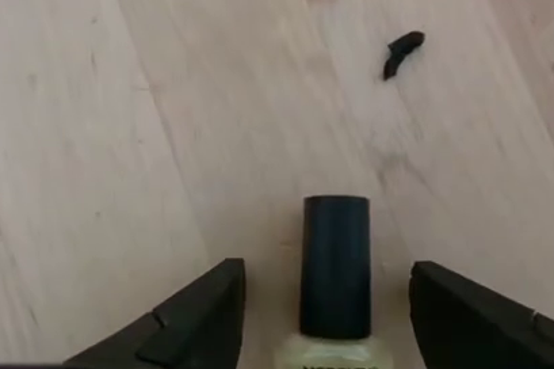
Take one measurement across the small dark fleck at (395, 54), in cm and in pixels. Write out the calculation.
Real size ≈ 1.1 cm
Opposite edges: (384, 68), (416, 32)
Size in pixels = √((416 − 384)² + (68 − 32)²) = 48 px
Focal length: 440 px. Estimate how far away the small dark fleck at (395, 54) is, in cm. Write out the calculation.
Depth = focal length × real size ÷ size in pixels = 440 × 1.1 ÷ 48 = 10.1 cm
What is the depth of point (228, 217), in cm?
9.9
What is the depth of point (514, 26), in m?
0.104
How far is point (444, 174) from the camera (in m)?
0.100
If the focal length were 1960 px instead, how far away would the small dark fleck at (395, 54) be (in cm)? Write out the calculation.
Depth = focal length × real size ÷ size in pixels = 1960 × 1.1 ÷ 48 = 44.9 cm
